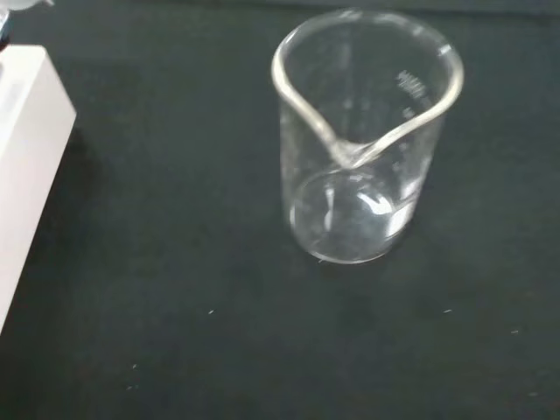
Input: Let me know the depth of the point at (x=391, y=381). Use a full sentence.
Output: Along the camera's viewing axis, the point at (x=391, y=381) is 22.7 centimetres out.
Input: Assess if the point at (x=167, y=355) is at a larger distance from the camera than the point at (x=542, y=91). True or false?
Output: False
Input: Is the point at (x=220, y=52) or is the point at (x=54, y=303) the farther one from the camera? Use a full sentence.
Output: Of the pair the point at (x=220, y=52) and the point at (x=54, y=303), the one farther out is the point at (x=220, y=52).
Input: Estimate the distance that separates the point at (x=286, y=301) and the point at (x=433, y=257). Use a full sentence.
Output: As the crow flies, the point at (x=286, y=301) to the point at (x=433, y=257) is 7.6 centimetres.
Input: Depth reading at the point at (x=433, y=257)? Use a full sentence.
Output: The image puts the point at (x=433, y=257) at a depth of 26.1 centimetres.
